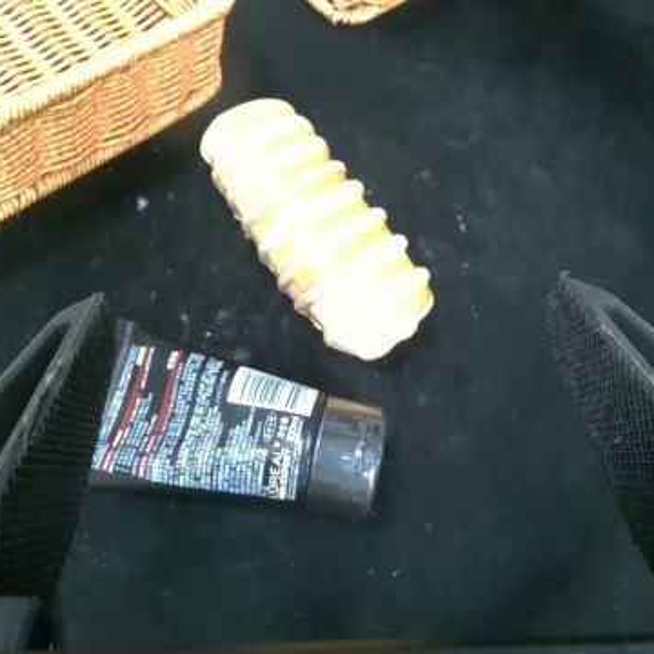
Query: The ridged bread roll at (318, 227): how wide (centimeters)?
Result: 6.2cm
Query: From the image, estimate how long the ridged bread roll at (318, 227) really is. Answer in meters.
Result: 0.143m
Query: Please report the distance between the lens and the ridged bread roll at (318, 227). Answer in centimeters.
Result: 27.8cm
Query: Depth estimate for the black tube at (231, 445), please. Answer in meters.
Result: 0.237m
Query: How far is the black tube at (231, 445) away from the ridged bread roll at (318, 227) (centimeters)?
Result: 11.0cm
